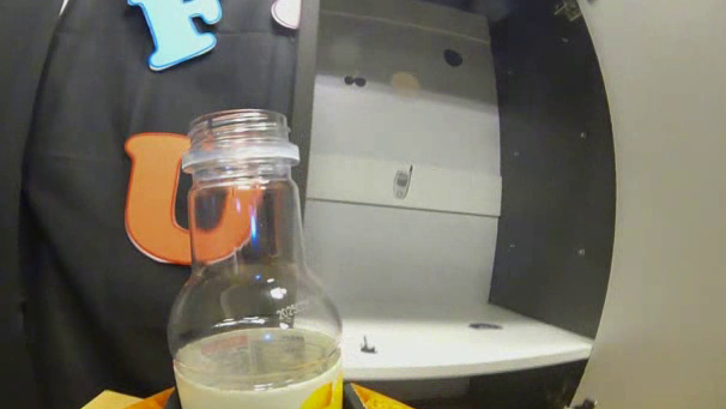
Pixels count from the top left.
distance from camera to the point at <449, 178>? That's 0.590 metres.
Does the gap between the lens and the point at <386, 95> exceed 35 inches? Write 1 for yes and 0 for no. 0
